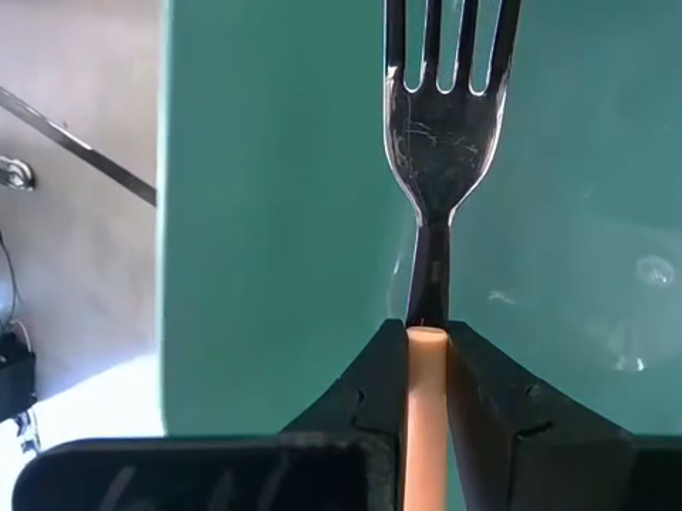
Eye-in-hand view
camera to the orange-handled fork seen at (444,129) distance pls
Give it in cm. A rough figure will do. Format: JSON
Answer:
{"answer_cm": 9}
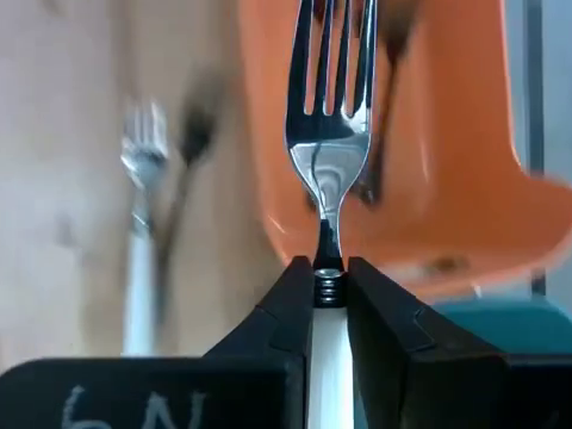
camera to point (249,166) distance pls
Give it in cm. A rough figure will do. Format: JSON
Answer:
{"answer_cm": 28}
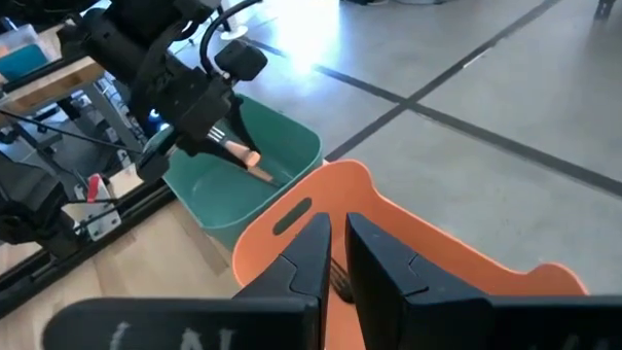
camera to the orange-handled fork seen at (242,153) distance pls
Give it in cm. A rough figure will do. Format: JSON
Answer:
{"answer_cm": 40}
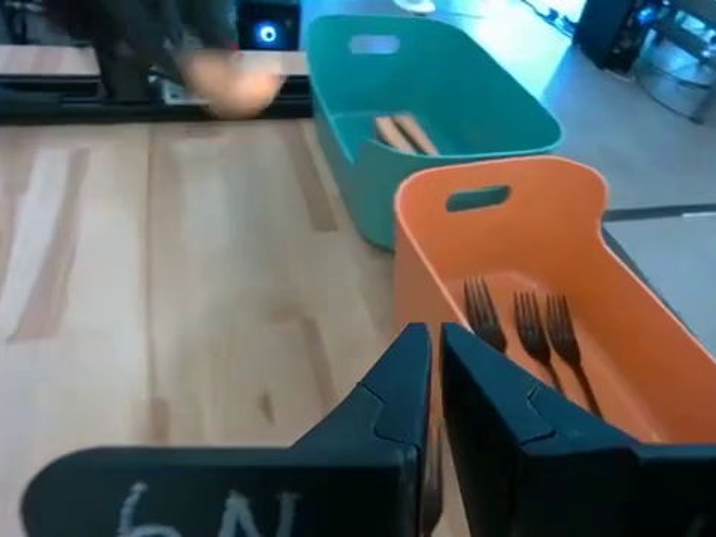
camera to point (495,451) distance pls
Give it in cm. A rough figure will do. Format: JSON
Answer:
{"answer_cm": 7}
